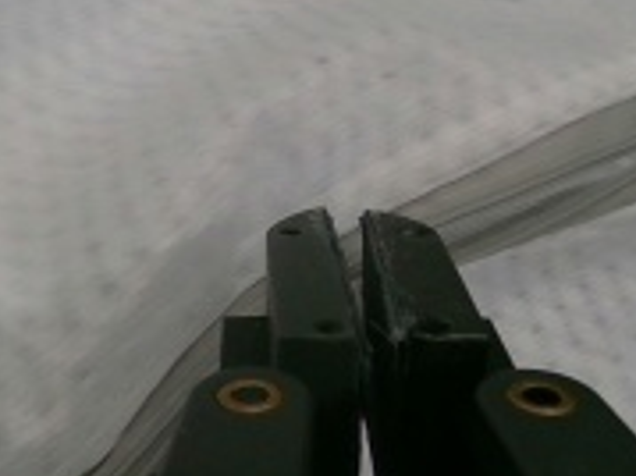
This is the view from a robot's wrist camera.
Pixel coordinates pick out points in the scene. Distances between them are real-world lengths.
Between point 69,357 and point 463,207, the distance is 3.0 inches.
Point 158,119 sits 6.1 inches from the camera.
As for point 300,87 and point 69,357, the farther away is point 300,87.
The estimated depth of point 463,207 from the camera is 5.7 inches.
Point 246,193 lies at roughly 5.6 inches from the camera.
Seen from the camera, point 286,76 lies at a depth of 6.6 inches.
